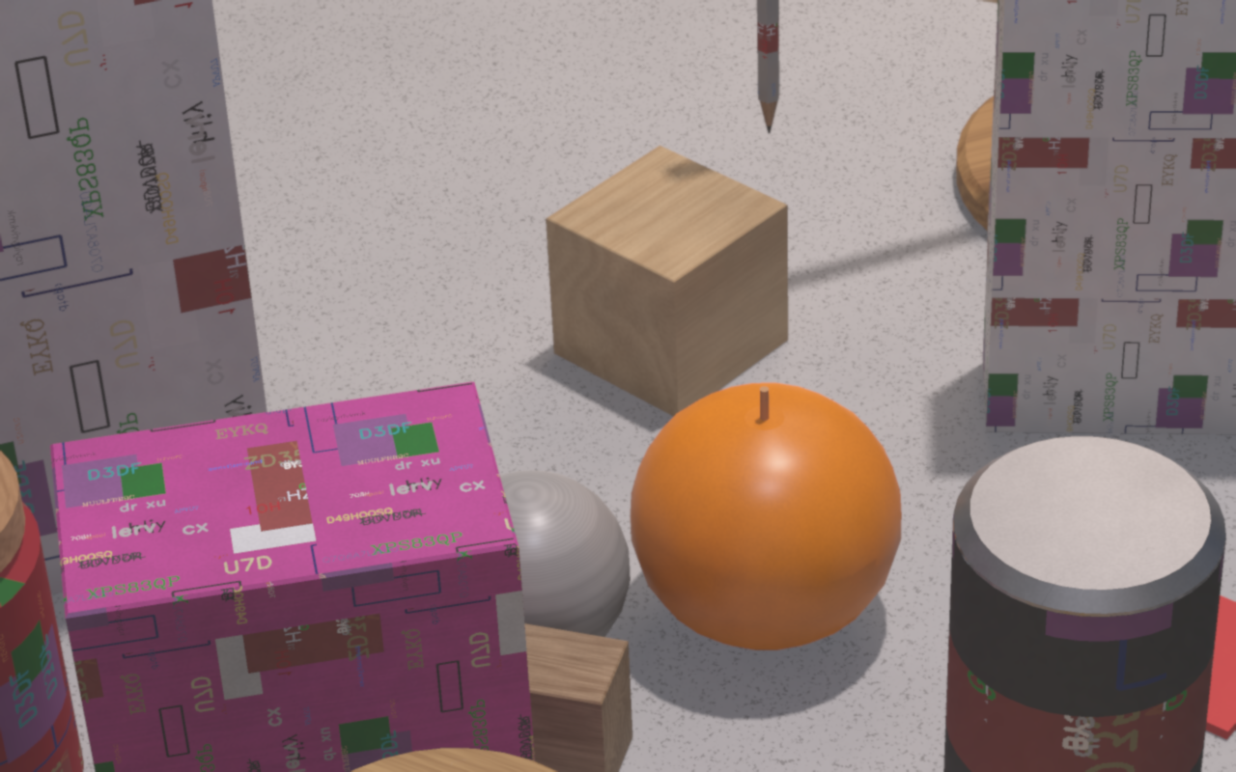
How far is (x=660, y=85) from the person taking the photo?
115.4 cm

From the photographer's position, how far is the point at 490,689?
74.4 centimetres

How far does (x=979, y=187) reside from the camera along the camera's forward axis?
1.070 metres

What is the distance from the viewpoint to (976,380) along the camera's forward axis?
1007 mm

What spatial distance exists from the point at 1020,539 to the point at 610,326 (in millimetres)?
265

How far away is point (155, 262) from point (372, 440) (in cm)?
15.7

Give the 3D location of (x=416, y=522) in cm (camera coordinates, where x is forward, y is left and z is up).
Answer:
(72.7, 4.6, -3.2)

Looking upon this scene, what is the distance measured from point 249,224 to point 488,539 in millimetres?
395

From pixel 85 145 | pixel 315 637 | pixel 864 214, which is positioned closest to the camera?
pixel 315 637

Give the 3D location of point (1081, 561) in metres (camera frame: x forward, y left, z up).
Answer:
(0.751, -0.110, -0.042)

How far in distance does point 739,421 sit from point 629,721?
0.089 metres

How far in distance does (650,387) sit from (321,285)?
5.20 inches

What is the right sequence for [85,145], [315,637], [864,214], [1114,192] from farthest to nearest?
[864,214], [1114,192], [85,145], [315,637]

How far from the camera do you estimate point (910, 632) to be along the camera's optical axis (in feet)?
2.998

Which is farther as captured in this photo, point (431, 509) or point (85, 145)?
point (85, 145)

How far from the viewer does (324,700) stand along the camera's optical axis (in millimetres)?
736

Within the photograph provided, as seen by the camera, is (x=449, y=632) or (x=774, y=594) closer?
(x=449, y=632)

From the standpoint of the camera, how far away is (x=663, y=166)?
1014 mm

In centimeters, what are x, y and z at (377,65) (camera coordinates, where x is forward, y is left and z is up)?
(117.2, 9.0, 11.9)

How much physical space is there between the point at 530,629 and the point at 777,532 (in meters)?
0.073

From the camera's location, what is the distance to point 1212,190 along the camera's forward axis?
92.5 centimetres

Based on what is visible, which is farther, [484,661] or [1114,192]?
[1114,192]

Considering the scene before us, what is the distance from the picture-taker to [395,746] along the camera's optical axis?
749 millimetres
